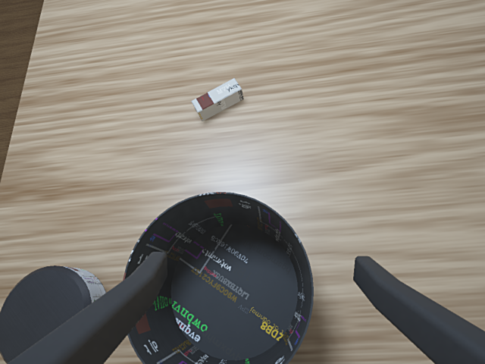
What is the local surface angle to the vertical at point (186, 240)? 8°
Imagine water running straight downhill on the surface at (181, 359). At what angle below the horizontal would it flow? 85°
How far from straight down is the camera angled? 22°
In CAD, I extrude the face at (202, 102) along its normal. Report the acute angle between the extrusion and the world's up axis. 0°
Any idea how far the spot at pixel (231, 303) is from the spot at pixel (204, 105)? 19.8 cm
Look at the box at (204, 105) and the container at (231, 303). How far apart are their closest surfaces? 11.8 cm
